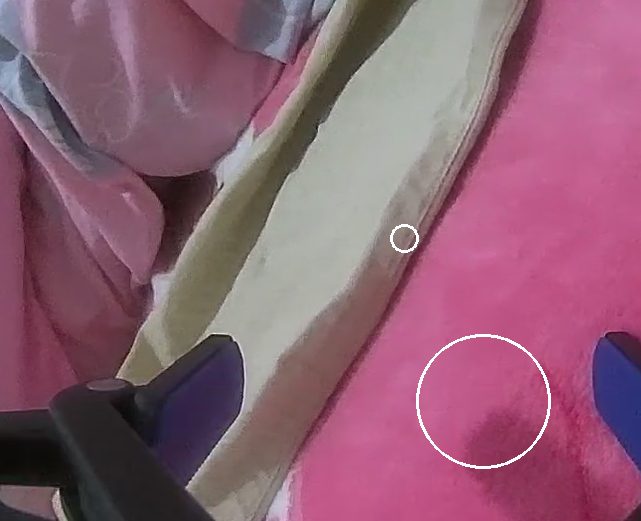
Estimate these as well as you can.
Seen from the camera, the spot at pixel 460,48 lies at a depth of 9.4 inches.
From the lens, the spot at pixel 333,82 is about 13.1 inches away.
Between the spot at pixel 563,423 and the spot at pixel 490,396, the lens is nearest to the spot at pixel 563,423.
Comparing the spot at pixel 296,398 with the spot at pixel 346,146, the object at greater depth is the spot at pixel 346,146.
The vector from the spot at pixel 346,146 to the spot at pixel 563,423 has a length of 7.0 inches.
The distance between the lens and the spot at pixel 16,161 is 24.2 inches.
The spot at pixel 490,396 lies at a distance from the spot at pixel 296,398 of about 3.9 inches.
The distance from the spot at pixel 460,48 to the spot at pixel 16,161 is 19.3 inches.
